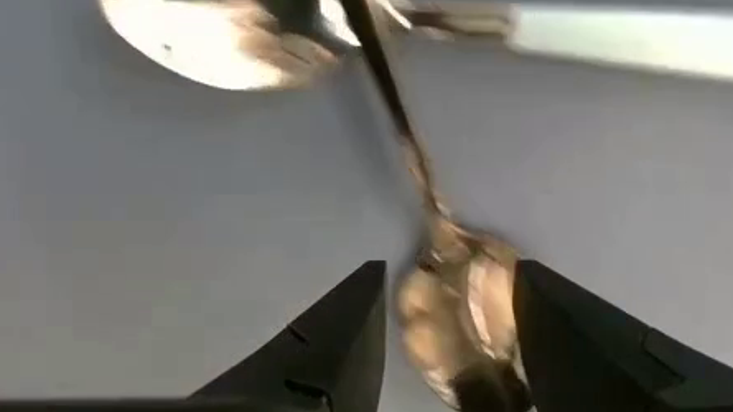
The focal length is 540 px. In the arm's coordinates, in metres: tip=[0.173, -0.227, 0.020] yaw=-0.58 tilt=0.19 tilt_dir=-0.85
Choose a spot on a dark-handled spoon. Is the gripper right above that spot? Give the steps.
Dark-handled spoon: pixel (455, 337)
Where the gripper would land: (440, 238)
Error right in the picture ≈ 0.003 m
Error up in the picture ≈ -0.025 m
Picture right, in the arm's axes = (cos(yaw), sin(yaw)) = (cos(-0.58), sin(-0.58)) = (0.836, -0.548)
Picture up, in the arm's axes = (-sin(yaw), cos(yaw)) = (0.548, 0.836)
Move = error right × picture right + error up × picture up = 0.003 × (0.836, -0.548) + (-0.025) × (0.548, 0.836) = (-0.011, -0.023) m
New position = tip + move = (0.173, -0.227) + (-0.011, -0.023) = (0.162, -0.250) m
Distance to move = √((-0.011)² + (-0.023)²) = 0.025 m
Lined up (within 0.02 m)? 0.025 ≥ 0.02, so no
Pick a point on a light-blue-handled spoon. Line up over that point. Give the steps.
Light-blue-handled spoon: pixel (672, 43)
Where the gripper would land: (440, 238)
Error right in the picture ≈ 0.050 m
Error up in the picture ≈ 0.046 m
Picture right, in the arm's axes = (cos(yaw), sin(yaw)) = (cos(-0.58), sin(-0.58)) = (0.836, -0.548)
Picture up, in the arm's axes = (-sin(yaw), cos(yaw)) = (0.548, 0.836)
Move = error right × picture right + error up × picture up = 0.050 × (0.836, -0.548) + 0.046 × (0.548, 0.836) = (0.067, 0.011) m
New position = tip + move = (0.173, -0.227) + (0.067, 0.011) = (0.240, -0.216) m
Distance to move = √(0.067² + 0.011²) = 0.068 m
Lined up before the move (within 0.02 m)? 0.068 ≥ 0.02, so no
